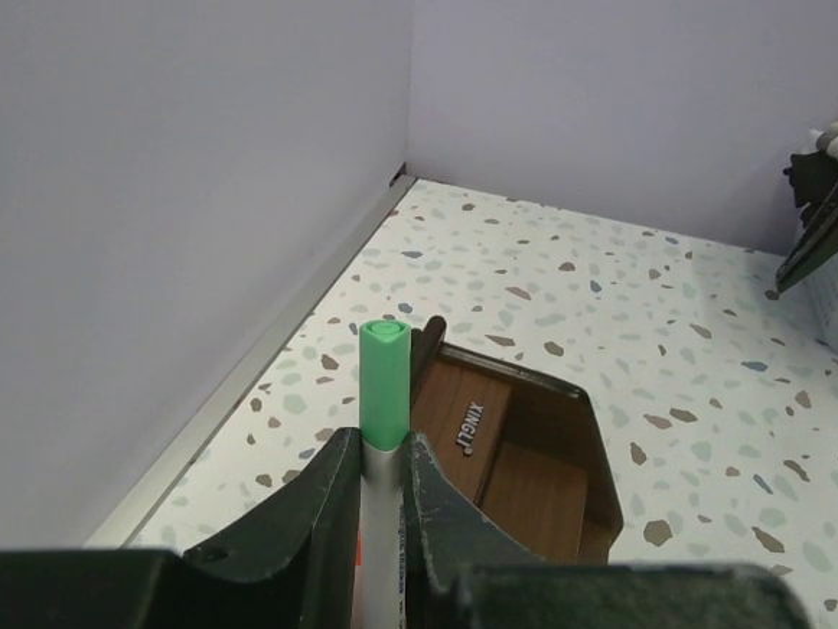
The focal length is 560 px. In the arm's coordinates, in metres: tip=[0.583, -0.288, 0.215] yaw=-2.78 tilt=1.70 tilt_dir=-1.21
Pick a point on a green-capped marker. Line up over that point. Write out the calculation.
Green-capped marker: pixel (384, 378)
Spot straight below the gripper: (382, 443)
Error right in the image: about 0.001 m
Error up in the image: about 0.001 m
Image right, in the arm's axes = (cos(yaw), sin(yaw)) = (cos(-2.78), sin(-2.78)) = (-0.935, -0.354)
Image up, in the arm's axes = (-sin(yaw), cos(yaw)) = (0.354, -0.935)
Move = error right * image right + error up * image up = 0.001 * (-0.935, -0.354) + 0.001 * (0.354, -0.935) = (-0.001, -0.001) m
Target = tip + move = (0.583, -0.288) + (-0.001, -0.001) = (0.582, -0.289) m
Distance to move = sqrt((-0.001)^2 + (-0.001)^2) = 0.001 m
Lined up already (within 0.02 m)? 0.001 < 0.02, so yes
